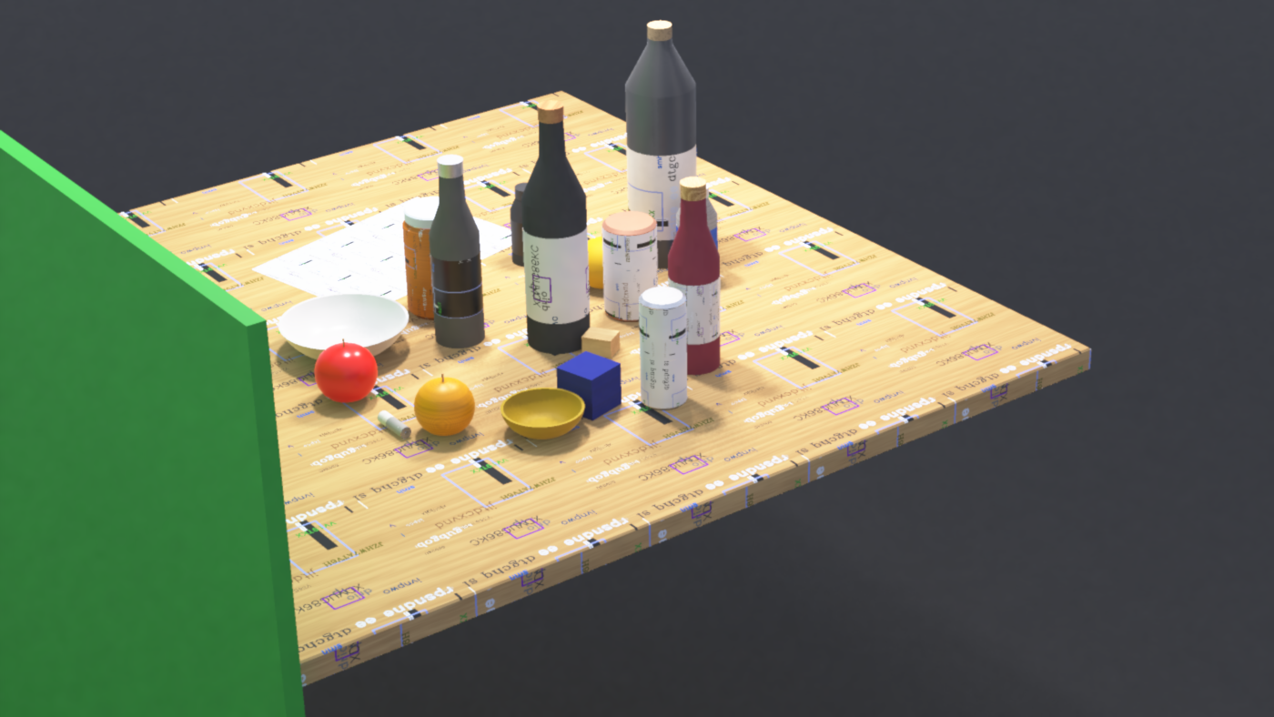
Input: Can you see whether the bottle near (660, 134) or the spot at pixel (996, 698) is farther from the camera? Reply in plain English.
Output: Between the bottle near (660, 134) and the spot at pixel (996, 698), the more distant from the lens is the spot at pixel (996, 698).
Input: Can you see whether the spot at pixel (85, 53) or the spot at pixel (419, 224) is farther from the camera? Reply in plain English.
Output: Between the spot at pixel (85, 53) and the spot at pixel (419, 224), the more distant from the lens is the spot at pixel (85, 53).
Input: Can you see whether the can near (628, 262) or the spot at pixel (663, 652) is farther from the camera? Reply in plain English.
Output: Between the can near (628, 262) and the spot at pixel (663, 652), the more distant from the lens is the spot at pixel (663, 652).
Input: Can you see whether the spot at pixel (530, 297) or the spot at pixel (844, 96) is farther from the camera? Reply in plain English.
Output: Between the spot at pixel (530, 297) and the spot at pixel (844, 96), the more distant from the lens is the spot at pixel (844, 96).
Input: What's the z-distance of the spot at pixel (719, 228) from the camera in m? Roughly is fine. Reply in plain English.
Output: The spot at pixel (719, 228) is at a depth of 3.2 m.
